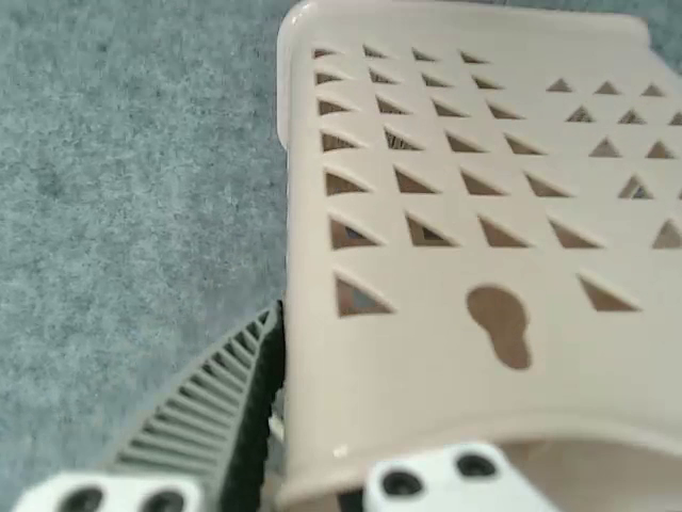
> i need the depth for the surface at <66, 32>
Approximately 21.8 cm.
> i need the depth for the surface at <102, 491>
Approximately 7.1 cm.
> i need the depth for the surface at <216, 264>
Approximately 21.6 cm.
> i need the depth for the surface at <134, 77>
Approximately 22.0 cm.
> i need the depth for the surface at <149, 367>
Approximately 21.0 cm.
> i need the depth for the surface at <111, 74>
Approximately 21.9 cm.
